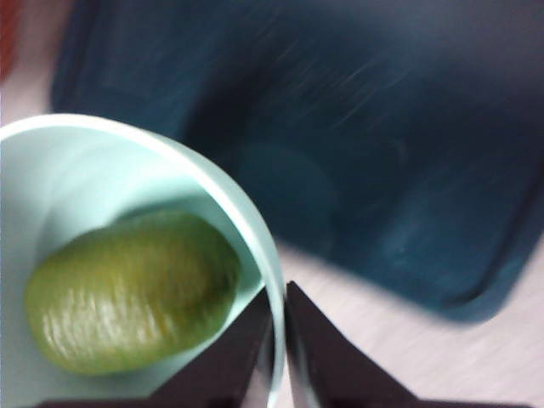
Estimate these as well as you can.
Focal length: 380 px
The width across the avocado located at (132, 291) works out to 5 cm.
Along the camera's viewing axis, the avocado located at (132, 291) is 11 cm out.
